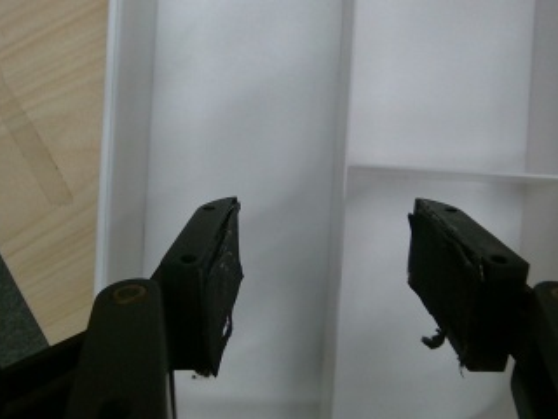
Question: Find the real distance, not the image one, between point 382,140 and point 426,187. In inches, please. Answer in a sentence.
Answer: A string stretched from point 382,140 to point 426,187 would measure 1.0 in.

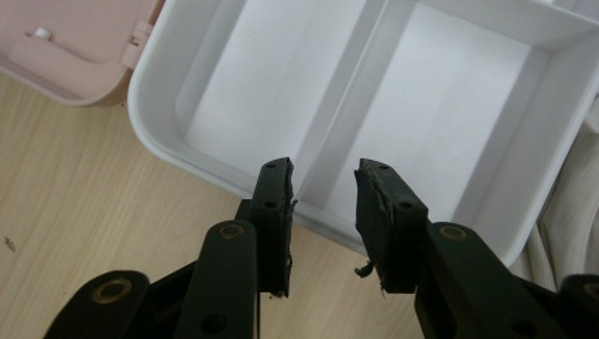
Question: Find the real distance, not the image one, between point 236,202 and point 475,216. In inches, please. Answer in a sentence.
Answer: A string stretched from point 236,202 to point 475,216 would measure 6.8 in.

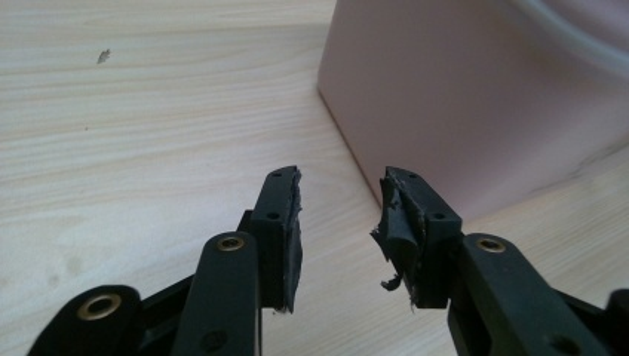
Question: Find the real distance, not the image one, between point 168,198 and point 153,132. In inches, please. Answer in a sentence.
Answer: A string stretched from point 168,198 to point 153,132 would measure 1.9 in.

